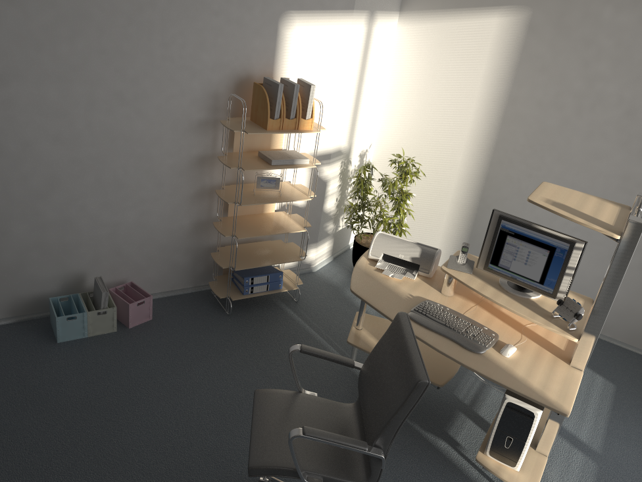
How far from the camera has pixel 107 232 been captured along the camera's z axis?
394 cm

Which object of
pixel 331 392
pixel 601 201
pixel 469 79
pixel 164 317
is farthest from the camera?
pixel 469 79

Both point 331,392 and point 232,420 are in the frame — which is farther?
point 331,392

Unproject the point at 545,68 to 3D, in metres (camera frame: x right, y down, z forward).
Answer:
(1.69, -1.29, 4.38)

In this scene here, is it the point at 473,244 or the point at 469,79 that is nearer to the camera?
the point at 469,79

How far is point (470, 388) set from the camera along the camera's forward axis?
12.9 feet

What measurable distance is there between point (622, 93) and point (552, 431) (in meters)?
2.47

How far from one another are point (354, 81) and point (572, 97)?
1.64 m

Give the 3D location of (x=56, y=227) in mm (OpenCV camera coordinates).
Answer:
(-1698, -87, 3745)

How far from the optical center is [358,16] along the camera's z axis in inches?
168

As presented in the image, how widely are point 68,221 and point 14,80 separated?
93cm

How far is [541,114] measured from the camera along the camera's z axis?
14.7 feet

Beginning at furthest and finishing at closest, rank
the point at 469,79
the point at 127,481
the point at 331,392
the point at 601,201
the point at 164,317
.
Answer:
the point at 469,79
the point at 164,317
the point at 331,392
the point at 601,201
the point at 127,481

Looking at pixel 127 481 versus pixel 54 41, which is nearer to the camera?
pixel 127 481

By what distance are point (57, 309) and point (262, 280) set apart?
4.60 ft

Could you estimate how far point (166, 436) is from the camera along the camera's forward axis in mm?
3163

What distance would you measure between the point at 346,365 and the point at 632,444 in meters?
2.13

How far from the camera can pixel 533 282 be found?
3.24 meters

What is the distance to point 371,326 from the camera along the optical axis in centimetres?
391

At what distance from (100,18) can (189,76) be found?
24.8 inches

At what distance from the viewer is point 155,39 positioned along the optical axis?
140 inches

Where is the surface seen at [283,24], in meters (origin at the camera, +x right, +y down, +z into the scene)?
(-0.25, -1.47, 3.95)

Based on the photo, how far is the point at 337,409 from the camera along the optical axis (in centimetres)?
281
